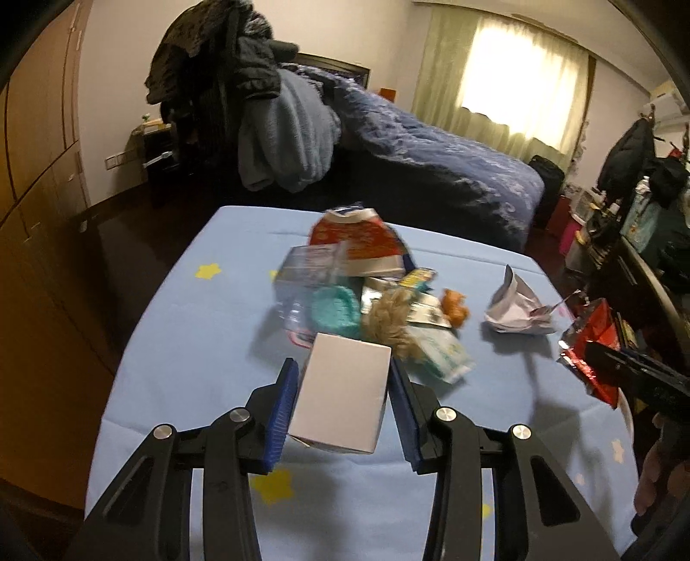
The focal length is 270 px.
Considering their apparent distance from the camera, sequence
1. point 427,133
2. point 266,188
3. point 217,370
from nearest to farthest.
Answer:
point 217,370 < point 266,188 < point 427,133

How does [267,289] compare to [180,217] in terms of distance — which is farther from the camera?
[180,217]

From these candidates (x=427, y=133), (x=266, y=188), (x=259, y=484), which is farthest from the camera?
(x=427, y=133)

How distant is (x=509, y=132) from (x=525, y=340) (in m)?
3.230

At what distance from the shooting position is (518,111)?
6.362 ft

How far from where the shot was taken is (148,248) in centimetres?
107.3

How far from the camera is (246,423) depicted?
68 mm

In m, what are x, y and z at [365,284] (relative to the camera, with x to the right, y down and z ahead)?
(0.025, -0.012, 0.254)

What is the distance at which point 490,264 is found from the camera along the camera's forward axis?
36.4 cm

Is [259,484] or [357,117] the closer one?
[259,484]

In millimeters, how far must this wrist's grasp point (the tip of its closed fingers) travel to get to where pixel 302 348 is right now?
82

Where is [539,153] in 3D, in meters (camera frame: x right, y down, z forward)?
(2.245, -1.610, 2.010)

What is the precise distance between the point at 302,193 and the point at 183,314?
64.5 cm

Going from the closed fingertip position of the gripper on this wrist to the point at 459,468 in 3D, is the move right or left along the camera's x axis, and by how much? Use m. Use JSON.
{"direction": "right", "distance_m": 0.030}

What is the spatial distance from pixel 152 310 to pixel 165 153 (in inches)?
59.43

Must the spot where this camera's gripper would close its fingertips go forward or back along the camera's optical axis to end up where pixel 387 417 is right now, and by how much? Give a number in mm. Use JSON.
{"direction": "forward", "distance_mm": 43}

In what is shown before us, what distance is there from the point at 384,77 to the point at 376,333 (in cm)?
356.1

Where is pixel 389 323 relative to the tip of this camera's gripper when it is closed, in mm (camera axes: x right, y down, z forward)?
(37, -15, 64)

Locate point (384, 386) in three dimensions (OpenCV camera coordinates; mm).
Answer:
(19, 38, 106)

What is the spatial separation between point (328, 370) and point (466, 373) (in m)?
0.160

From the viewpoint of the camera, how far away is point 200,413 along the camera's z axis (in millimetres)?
151

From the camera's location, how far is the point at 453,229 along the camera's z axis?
667mm

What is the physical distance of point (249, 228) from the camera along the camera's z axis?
324 millimetres

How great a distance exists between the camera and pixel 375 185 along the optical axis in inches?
30.08

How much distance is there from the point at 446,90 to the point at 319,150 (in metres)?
3.077

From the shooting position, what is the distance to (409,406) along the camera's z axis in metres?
0.080

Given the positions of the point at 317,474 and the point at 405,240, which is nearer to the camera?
the point at 317,474
